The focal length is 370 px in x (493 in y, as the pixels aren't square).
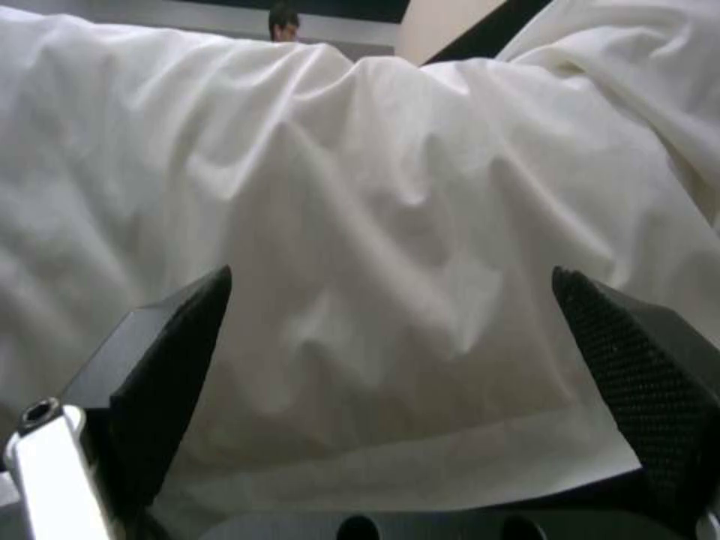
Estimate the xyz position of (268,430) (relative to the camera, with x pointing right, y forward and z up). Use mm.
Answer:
(-59, 231, -77)

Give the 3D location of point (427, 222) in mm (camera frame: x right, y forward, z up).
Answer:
(41, 230, 22)

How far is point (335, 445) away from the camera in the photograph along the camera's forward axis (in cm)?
24.0

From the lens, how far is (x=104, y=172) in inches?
8.65

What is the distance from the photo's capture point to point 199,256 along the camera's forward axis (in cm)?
21.3

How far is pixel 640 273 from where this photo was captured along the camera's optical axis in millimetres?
222

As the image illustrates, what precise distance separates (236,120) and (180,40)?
7.1cm

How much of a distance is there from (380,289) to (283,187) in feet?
0.247

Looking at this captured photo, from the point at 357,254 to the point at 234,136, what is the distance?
9.6 centimetres

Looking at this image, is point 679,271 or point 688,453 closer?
point 688,453

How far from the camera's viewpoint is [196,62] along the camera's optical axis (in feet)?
0.803

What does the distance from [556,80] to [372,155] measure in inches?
5.95

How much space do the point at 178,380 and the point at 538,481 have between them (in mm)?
229

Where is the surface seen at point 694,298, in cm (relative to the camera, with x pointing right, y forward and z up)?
(20.7, 22.4, -1.3)

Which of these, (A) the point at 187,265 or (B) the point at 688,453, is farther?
(A) the point at 187,265

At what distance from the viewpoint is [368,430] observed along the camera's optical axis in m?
0.237

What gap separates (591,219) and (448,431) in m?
0.136

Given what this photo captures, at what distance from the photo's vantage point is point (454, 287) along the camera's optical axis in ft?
0.736

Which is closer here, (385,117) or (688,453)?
(688,453)

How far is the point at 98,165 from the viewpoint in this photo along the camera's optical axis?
220mm

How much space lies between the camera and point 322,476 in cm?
24.4
